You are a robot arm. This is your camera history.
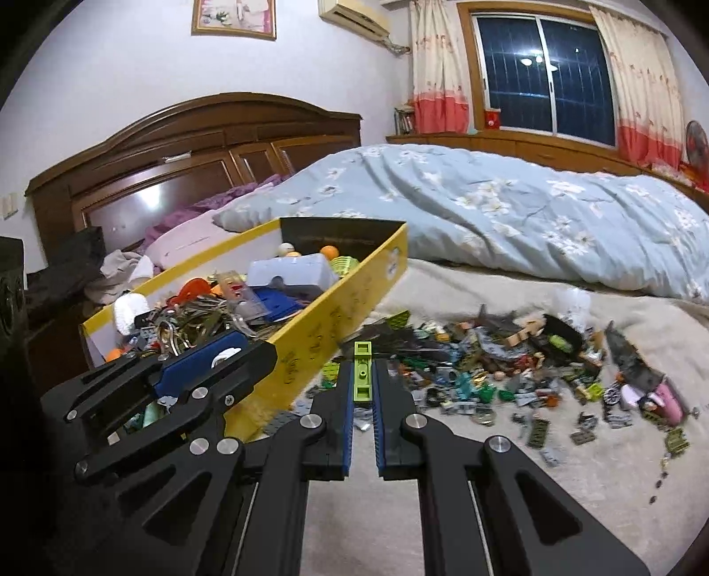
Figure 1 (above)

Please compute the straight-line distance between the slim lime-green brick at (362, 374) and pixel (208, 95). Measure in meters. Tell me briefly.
Best guess: 1.397 m.
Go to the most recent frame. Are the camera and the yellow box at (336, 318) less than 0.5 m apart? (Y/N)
Y
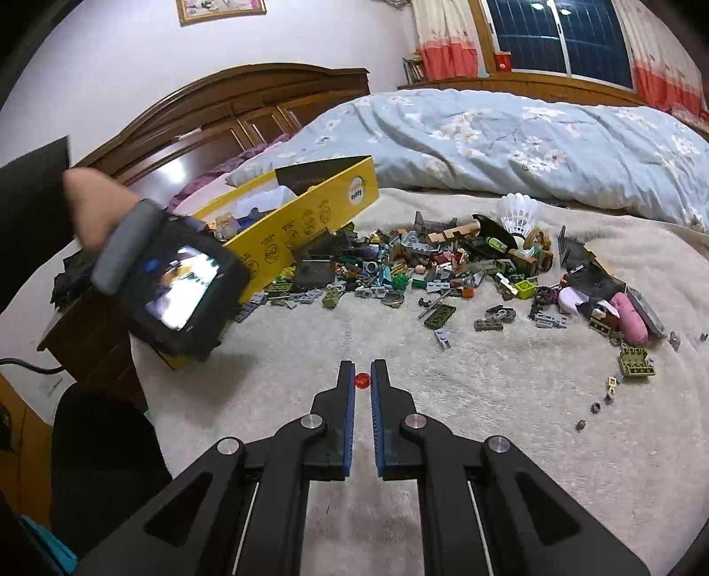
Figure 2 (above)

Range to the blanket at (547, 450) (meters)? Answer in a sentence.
The camera is 0.122 m from the blanket at (547, 450).
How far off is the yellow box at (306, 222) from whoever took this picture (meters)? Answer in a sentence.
The yellow box at (306, 222) sits about 0.390 m away.
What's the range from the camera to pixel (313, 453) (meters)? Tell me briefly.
Somewhere near 0.069 m.
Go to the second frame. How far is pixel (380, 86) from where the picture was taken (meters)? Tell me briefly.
Maybe 1.772 m.
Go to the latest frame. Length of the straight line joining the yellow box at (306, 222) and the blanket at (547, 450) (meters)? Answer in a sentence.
They're about 0.395 m apart.
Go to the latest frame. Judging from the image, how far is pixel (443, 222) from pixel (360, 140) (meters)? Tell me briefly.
Roughly 0.506 m.
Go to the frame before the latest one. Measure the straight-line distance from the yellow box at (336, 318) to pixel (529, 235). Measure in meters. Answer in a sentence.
They're about 0.398 m apart.
